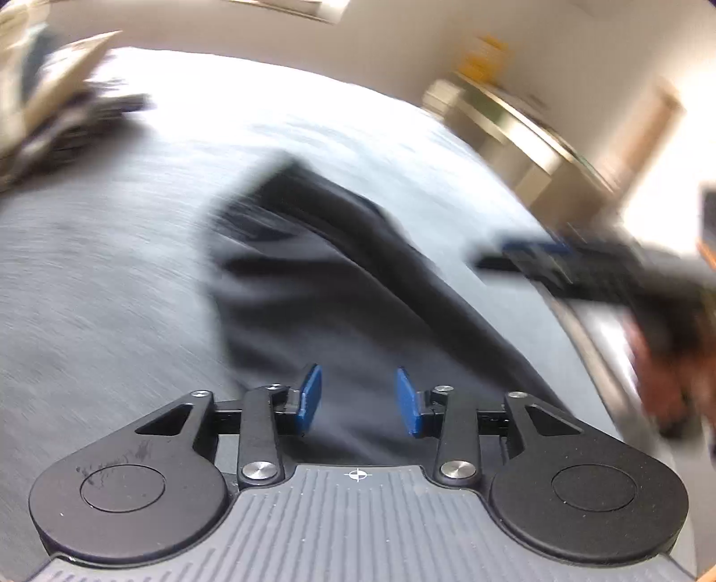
What's the camera's distance to the surface at (315,15) in cm? No need to be exact. Answer in JSON. Answer: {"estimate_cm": 104}
the depth at the surface at (197,459) in cm? No need to be exact. Answer in JSON. Answer: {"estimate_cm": 6}
Tell me the distance from the viewpoint to the surface at (485,51). Report lengths in cm. No need to be exact. Answer in JSON. Answer: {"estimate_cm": 120}
How far would I have to move to get from the surface at (454,360) to the surface at (186,139) in a straight line in cm? No need to be exact. Answer in JSON. Answer: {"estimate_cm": 41}
